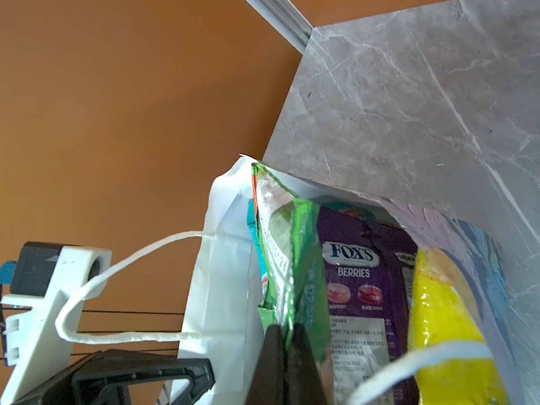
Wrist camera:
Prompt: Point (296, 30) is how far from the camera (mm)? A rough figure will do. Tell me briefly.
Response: Looks like 616 mm.

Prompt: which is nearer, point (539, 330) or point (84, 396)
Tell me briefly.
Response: Going with point (84, 396).

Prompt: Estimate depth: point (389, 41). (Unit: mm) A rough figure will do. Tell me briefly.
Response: Depth: 466 mm.

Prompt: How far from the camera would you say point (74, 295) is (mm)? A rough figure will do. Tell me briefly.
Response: Close to 199 mm.

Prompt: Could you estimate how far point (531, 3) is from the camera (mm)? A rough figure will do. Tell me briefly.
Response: Point (531, 3) sits about 324 mm away.

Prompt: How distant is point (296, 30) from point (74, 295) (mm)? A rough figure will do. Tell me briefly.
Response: Roughly 611 mm in a straight line.

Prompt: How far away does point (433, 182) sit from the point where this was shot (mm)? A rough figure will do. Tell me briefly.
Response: About 365 mm.

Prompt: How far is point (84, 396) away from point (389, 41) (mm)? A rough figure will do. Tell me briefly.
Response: It's about 550 mm.

